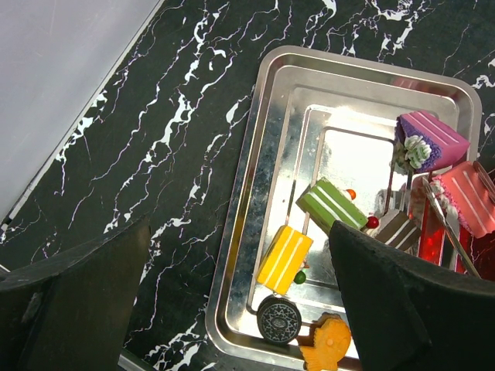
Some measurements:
1. The distance from the gripper fingertips to the silver tray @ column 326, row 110 is what? Use centimeters. Leave out the unit.
25.1
2. Which of the yellow block or the pink block sweet @ column 465, row 189 is nearest the gripper's fingertips?
yellow block
